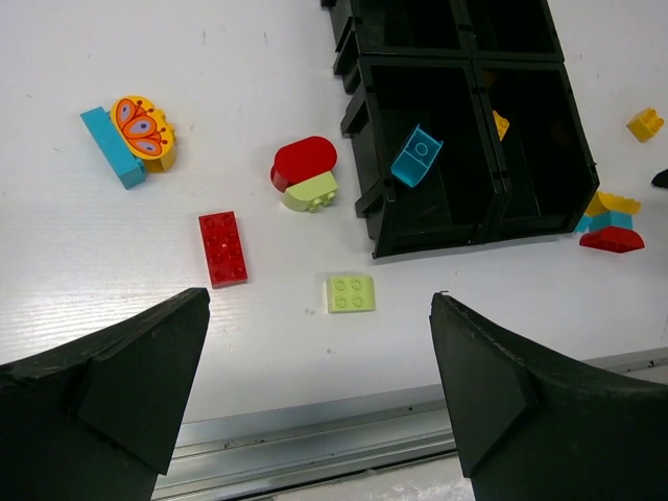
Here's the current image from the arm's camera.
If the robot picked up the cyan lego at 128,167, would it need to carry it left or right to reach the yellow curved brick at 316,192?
Right
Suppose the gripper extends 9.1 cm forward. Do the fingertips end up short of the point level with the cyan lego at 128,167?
Yes
